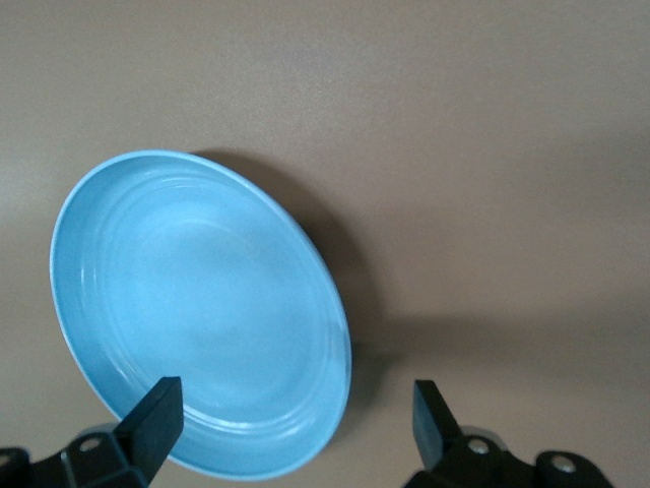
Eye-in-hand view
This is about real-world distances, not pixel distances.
What distance is there between point (328, 349) and point (303, 222)?
Straight line: 6.7 cm.
So how far away from us is point (372, 54) in this picture?
It's 17.0 cm away.
What depth would a depth sensor at the camera report for point (483, 224)?
Close to 17.3 cm.
Quick one: depth of point (323, 158)?
Roughly 18.9 cm.
How far is point (372, 54) away from point (467, 68)?
approx 4.1 cm
Distance between point (267, 355) and point (323, 158) please
About 11.4 cm apart.
i need the depth for point (267, 355)
It's about 22.2 cm away.
